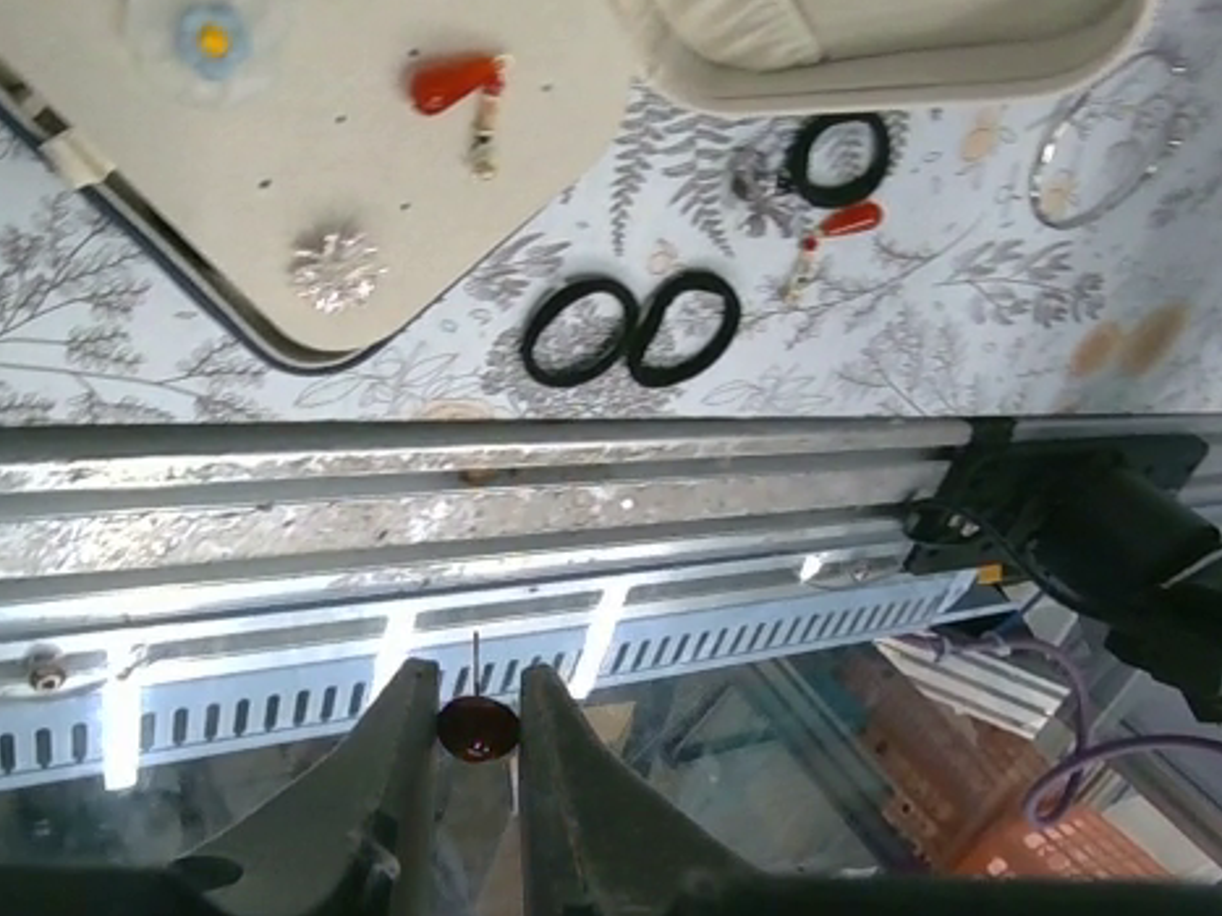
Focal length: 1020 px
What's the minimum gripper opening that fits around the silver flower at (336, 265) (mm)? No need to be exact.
20 mm
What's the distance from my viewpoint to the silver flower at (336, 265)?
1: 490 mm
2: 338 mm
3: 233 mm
3
